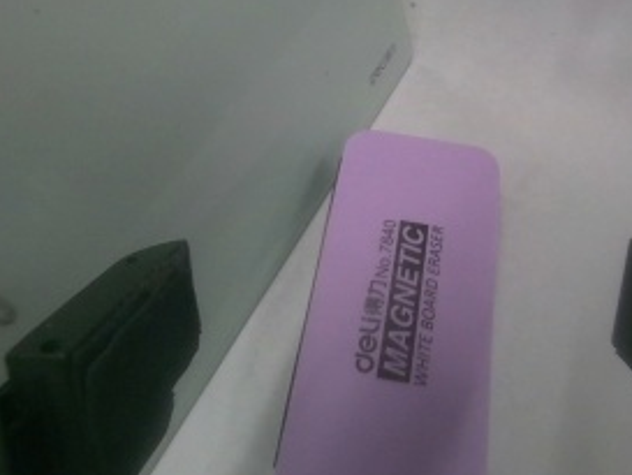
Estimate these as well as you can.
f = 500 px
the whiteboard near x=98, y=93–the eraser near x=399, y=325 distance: 9 cm.
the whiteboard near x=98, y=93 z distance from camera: 11 cm.
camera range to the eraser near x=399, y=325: 13 cm.
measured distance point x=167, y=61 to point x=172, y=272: 6 cm.
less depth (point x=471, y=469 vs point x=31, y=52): Point x=31, y=52.
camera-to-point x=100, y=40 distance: 10 cm.
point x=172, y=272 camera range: 8 cm.
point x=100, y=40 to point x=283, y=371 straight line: 10 cm.
